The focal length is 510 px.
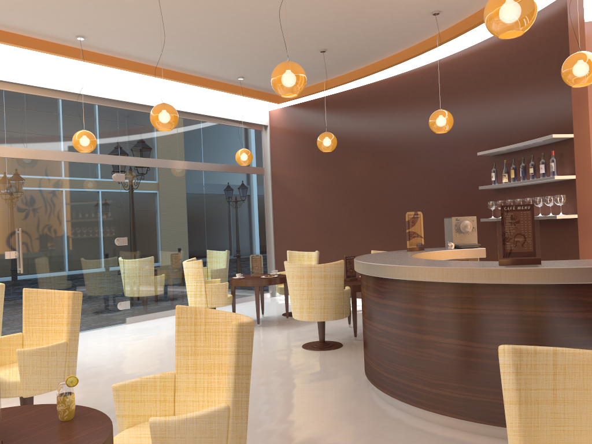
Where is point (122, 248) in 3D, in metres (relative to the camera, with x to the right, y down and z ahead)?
(-2.72, 0.41, 8.02)

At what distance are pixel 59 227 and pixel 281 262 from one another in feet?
14.3

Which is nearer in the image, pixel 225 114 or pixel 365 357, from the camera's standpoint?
pixel 365 357

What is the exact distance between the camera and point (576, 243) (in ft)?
18.2

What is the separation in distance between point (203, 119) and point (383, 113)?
3218 millimetres

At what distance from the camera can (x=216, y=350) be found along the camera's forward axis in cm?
264

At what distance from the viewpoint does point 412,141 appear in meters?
8.09

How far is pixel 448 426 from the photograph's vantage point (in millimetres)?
3488

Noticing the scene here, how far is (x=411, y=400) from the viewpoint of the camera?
12.1 ft

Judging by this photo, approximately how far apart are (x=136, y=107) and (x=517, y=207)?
6631 millimetres

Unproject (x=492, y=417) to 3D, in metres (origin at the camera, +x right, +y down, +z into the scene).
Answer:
(1.25, 1.24, 3.27)

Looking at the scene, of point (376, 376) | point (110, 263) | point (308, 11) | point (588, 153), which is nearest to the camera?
point (376, 376)

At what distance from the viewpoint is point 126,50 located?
23.7ft

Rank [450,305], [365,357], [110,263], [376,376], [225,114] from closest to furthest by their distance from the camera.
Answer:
[450,305], [376,376], [365,357], [110,263], [225,114]

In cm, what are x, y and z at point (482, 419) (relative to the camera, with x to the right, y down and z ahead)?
(120, 127, 330)

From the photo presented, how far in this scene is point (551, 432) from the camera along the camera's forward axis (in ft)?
5.08

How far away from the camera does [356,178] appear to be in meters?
9.01

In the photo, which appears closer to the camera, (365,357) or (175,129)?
(365,357)

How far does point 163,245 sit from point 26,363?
5.22m

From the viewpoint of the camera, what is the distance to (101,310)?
25.3ft

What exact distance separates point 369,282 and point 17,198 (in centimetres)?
519

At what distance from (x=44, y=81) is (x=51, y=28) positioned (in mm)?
1008

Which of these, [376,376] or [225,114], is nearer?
[376,376]
